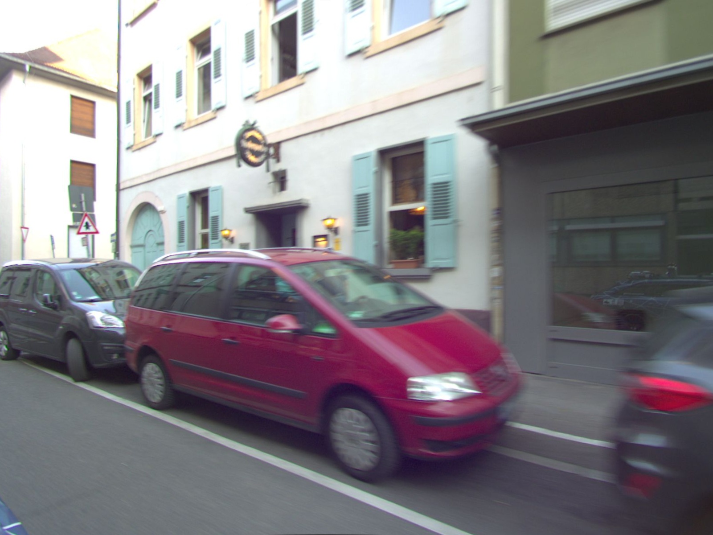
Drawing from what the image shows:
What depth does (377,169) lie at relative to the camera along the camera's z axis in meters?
7.54

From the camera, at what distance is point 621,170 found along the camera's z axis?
5392 millimetres

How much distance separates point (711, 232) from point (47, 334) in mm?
11938

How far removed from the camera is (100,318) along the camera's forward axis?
20.0ft

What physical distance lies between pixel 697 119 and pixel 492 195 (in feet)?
7.50

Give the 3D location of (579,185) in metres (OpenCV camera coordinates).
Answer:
(2.74, -0.98, 5.68)

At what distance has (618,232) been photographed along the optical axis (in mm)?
10022

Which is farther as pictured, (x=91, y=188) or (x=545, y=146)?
(x=91, y=188)

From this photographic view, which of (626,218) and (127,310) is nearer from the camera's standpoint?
(127,310)

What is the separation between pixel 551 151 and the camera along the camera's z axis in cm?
590

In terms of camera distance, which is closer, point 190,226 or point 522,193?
point 522,193

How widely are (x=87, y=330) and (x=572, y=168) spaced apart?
6731 millimetres

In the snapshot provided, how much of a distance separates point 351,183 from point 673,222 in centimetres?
672

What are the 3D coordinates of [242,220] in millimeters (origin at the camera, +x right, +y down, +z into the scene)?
(-2562, -1034, 9780)

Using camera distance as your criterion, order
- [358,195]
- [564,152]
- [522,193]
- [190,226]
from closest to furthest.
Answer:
[564,152], [522,193], [358,195], [190,226]

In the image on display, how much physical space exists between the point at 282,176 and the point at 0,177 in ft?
70.9

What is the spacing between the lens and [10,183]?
2110 cm

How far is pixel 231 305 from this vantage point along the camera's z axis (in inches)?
159

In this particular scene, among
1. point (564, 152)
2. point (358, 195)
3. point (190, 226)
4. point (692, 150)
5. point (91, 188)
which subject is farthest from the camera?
point (91, 188)

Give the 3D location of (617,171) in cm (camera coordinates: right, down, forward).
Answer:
(304, -110, 541)

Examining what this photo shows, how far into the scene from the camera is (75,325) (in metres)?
5.87

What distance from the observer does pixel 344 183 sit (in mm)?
8007

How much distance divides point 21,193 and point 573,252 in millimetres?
25047
